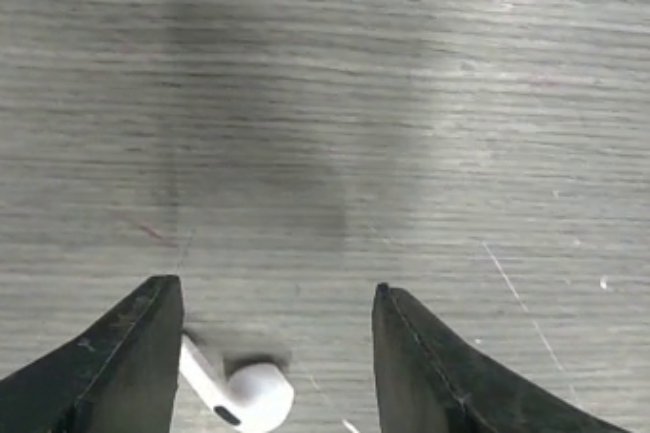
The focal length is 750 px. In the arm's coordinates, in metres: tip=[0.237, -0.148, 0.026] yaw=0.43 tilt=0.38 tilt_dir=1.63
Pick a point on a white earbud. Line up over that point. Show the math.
White earbud: at (252, 401)
Going straight down, the gripper lands at: (264, 252)
Gap right in the image: about -0.004 m
Gap up in the image: about -0.040 m
Image right, in the arm's axes = (cos(yaw), sin(yaw)) = (cos(0.43), sin(0.43)) = (0.909, 0.417)
Image up, in the arm's axes = (-sin(yaw), cos(yaw)) = (-0.417, 0.909)
Move = gap right * image right + gap up * image up = -0.004 * (0.909, 0.417) + (-0.040) * (-0.417, 0.909) = (0.013, -0.038) m
New position = tip + move = (0.237, -0.148) + (0.013, -0.038) = (0.250, -0.186) m
Distance to move = sqrt(0.013^2 + (-0.038)^2) = 0.040 m
Lined up already (within 0.02 m)? 0.040 >= 0.02, so no
